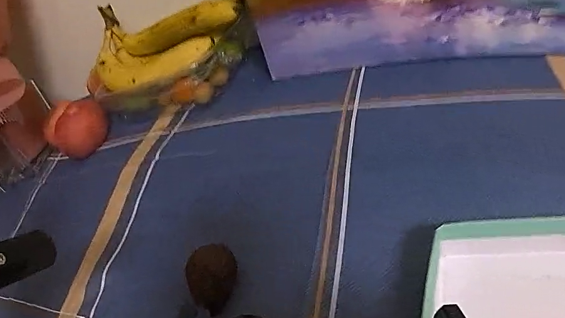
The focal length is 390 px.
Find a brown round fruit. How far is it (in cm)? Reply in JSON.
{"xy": [211, 276], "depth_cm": 23.5}
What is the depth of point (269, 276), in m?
0.25
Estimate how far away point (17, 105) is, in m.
0.40
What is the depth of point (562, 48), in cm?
30.4
